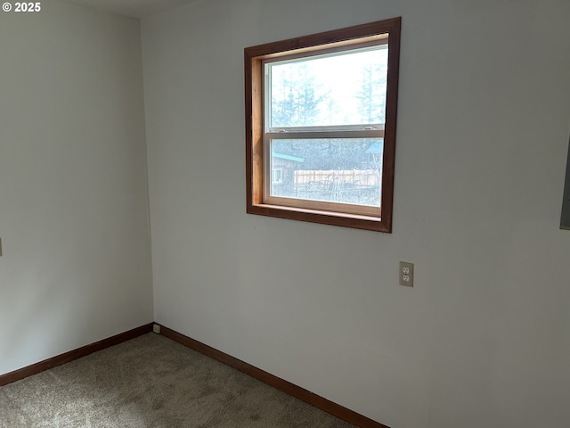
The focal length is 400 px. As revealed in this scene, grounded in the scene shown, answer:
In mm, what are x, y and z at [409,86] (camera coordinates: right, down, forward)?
(593, -606, 1908)

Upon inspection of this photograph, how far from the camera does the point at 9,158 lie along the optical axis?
2.57 meters

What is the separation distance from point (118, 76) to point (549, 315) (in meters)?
3.14

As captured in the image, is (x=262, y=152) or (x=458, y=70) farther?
(x=262, y=152)

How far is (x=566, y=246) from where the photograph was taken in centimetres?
160

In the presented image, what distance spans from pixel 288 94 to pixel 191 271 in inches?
61.2

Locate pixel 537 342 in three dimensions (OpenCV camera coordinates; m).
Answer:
(1.08, 0.55, 1.71)

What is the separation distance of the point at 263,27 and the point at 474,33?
4.01 feet

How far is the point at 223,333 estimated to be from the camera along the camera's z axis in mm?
2971

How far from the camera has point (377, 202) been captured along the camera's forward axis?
2.16 meters

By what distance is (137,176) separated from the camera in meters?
3.28

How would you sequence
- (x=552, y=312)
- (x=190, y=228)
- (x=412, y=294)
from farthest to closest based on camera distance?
(x=190, y=228), (x=412, y=294), (x=552, y=312)

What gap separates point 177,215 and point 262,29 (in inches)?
60.0

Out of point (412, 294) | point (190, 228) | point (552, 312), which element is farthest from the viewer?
point (190, 228)

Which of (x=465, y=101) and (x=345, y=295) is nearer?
(x=465, y=101)

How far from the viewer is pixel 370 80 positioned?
210 cm

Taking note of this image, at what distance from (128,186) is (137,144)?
14.0 inches

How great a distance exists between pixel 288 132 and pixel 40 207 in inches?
69.9

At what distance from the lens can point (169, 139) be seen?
310 centimetres

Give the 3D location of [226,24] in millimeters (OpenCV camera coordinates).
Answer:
(-379, -1229, 2596)

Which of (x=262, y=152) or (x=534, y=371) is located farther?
(x=262, y=152)

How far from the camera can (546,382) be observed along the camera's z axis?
171cm

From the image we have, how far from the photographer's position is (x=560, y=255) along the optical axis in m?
1.62
